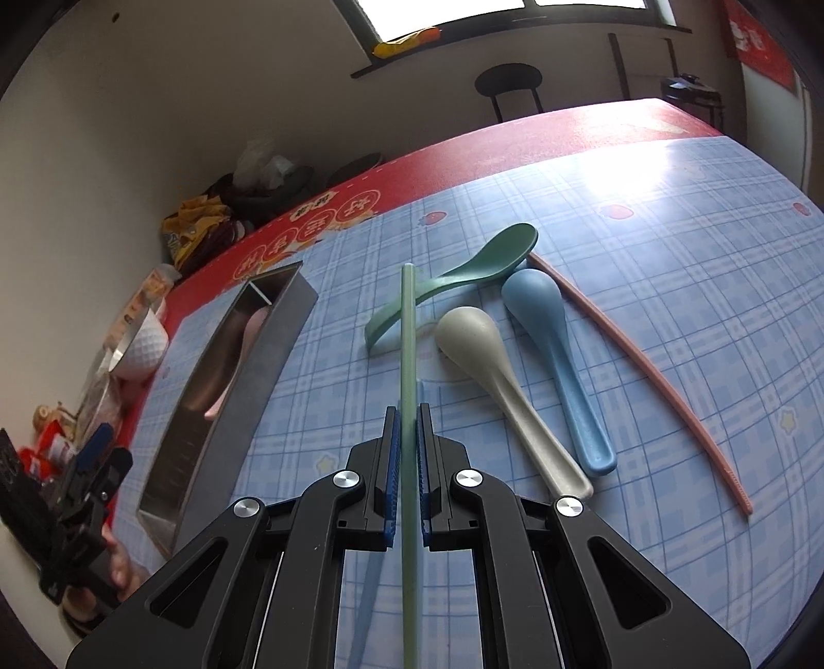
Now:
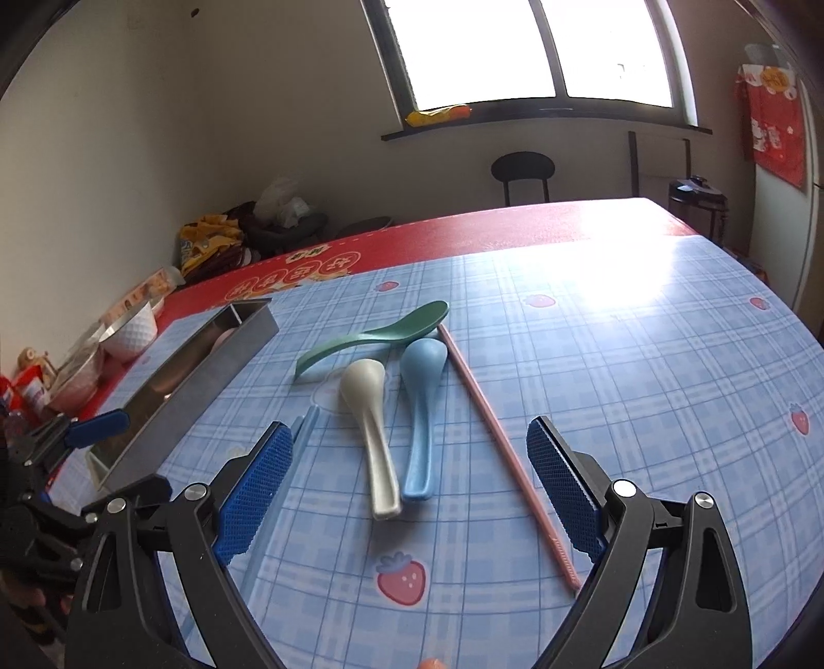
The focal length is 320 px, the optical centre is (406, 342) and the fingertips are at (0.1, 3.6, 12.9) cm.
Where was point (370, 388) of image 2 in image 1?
[485, 342]
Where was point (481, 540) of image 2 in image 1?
[667, 491]
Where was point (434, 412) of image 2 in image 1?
[573, 357]
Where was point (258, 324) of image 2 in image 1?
[295, 296]
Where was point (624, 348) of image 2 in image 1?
[717, 258]
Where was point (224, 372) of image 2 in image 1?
[270, 365]
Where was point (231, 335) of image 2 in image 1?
[267, 317]
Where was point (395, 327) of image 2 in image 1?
[476, 262]
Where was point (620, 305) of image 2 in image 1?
[693, 211]
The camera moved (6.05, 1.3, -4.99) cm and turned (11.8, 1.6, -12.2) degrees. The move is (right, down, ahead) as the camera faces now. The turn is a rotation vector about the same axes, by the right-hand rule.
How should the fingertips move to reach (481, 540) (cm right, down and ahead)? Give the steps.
Match in image 1: (667, 491)
Lens distortion: too large to triangulate
Depth ~ 13.0 cm
Right of the camera ~ 3.6 cm
Down from the camera ~ 9.6 cm
From the fingertips = (right, down, depth) - fingertips = (3.6, 9.6, 13.0) - (0.1, 3.6, 12.9) = (3.5, 6.0, 0.1) cm
If I closed now, would that point be between the fingertips? no
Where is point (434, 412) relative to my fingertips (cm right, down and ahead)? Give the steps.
Match in image 1: (573, 357)
Lens distortion: too large to triangulate
Depth ~ 20.5 cm
Right of the camera ~ 1.9 cm
Down from the camera ~ 4.6 cm
From the fingertips = (right, down, depth) - fingertips = (1.9, 4.6, 20.5) - (0.1, 3.6, 12.9) = (1.8, 1.0, 7.6) cm
If I closed now, would that point be between the fingertips? no
